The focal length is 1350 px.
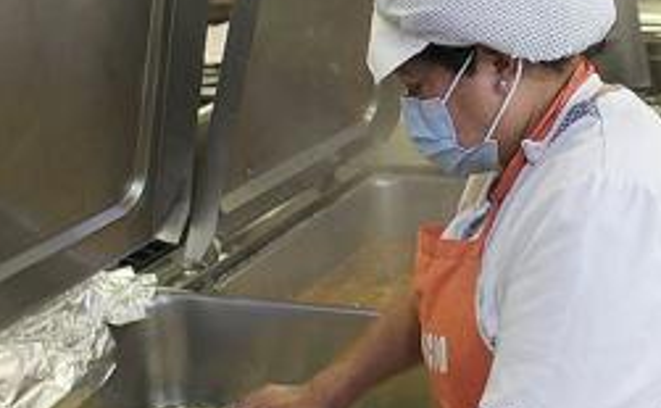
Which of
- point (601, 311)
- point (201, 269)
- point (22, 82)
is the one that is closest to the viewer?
point (601, 311)

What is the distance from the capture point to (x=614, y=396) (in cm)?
113

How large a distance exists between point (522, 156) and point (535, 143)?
0.09 feet

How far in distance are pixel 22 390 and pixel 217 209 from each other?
510mm

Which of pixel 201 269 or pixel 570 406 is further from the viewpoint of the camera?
pixel 201 269

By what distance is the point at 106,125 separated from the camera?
1924mm

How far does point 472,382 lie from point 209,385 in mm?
748

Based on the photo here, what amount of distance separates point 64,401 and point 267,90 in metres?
0.65

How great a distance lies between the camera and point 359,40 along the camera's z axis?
2443mm

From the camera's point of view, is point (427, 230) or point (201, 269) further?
point (201, 269)

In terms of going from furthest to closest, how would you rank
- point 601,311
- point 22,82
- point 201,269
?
point 201,269
point 22,82
point 601,311

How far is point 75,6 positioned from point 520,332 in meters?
0.86

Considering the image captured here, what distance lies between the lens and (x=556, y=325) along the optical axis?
1.13 m

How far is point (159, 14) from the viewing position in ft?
6.36

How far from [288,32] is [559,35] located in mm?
1028

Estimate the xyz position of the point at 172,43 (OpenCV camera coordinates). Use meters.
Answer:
(-0.23, -0.23, 1.97)

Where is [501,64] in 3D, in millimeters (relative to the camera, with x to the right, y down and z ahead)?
(155, -126, 1209)

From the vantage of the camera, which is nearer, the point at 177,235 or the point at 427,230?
the point at 427,230

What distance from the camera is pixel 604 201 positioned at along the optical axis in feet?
3.73

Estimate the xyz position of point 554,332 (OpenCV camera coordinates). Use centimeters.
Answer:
(19, 11, 113)

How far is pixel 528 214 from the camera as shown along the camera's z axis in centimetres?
118

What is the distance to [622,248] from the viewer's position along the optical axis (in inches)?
44.5

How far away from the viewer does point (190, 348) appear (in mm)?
1987
